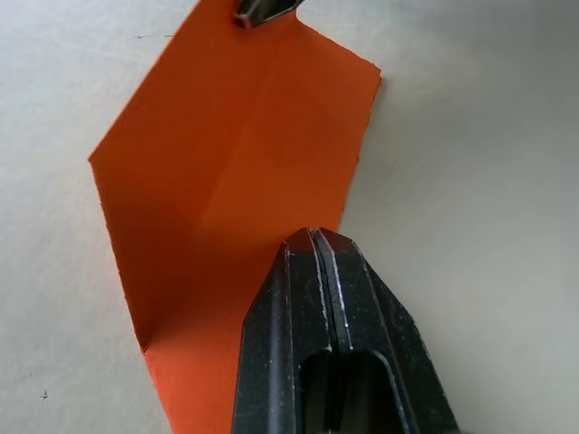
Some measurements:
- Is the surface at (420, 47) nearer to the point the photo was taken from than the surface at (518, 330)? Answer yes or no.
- no
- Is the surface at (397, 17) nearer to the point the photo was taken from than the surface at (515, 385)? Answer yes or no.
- no
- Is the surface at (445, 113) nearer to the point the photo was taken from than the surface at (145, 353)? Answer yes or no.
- no
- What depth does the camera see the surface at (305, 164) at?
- around 11 centimeters
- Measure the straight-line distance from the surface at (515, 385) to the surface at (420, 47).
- around 12 centimeters
